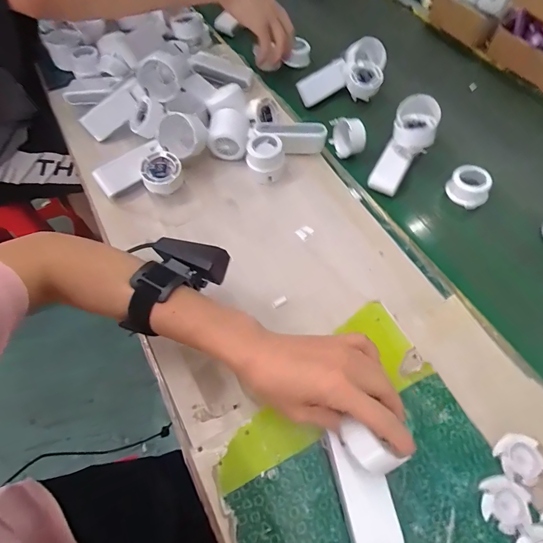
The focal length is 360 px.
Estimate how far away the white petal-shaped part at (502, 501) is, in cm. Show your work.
Edges: (504, 475), (504, 533)
Physical size ≈ 5.0 cm
Apparent size = 533 − 475 = 58 px
Depth = focal length × physical size / apparent size = 360 × 5.0 / 58 = 31.0 cm
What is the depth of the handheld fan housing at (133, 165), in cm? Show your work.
Edges: (92, 173), (182, 174)
Physical size ≈ 12.4 cm
Apparent size = √((182 − 92)² + (174 − 173)²) = 90 px
Depth = focal length × physical size / apparent size = 360 × 12.4 / 90 = 49.6 cm
